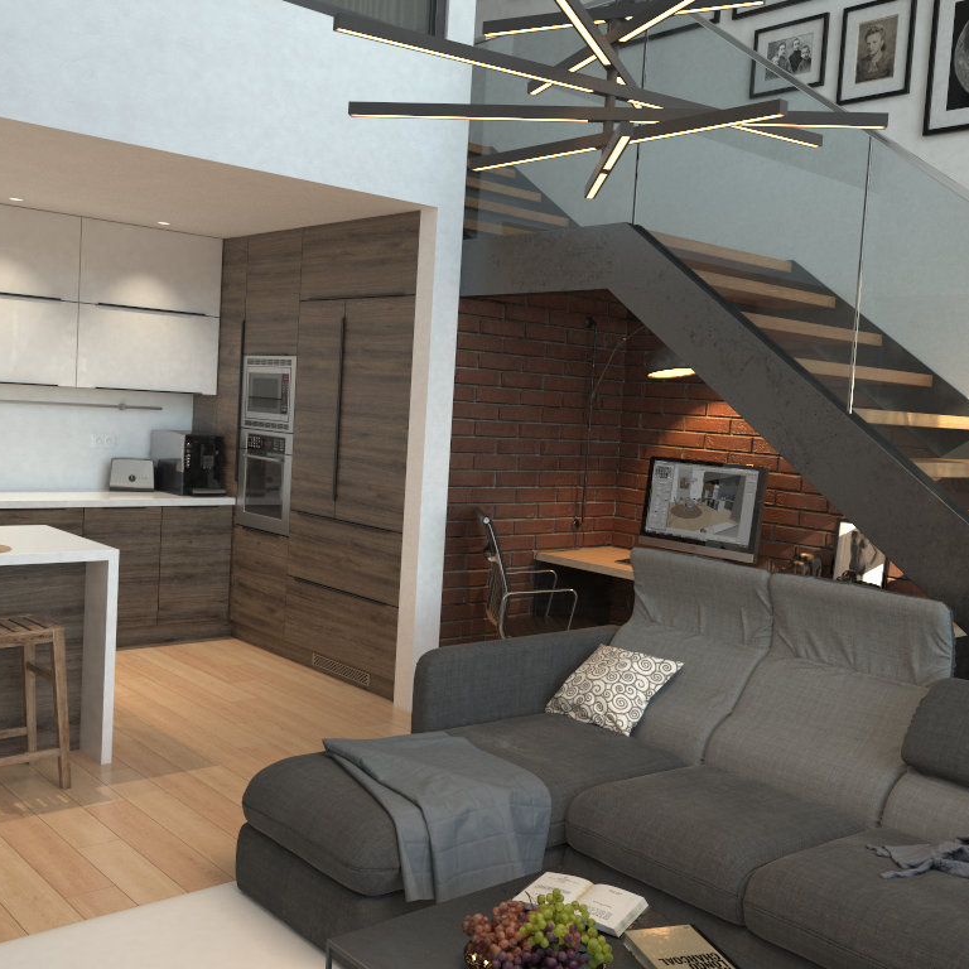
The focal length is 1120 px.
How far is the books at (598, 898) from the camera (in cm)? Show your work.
Edge pixels: (513, 898), (647, 906)
Physical size ≈ 31.5 cm
Size in the image = √((647 - 513)² + (906 - 898)²) = 134 px
Distance from the camera = focal length × physical size / size in the image = 1120 × 31.5 / 134 = 263.3 cm
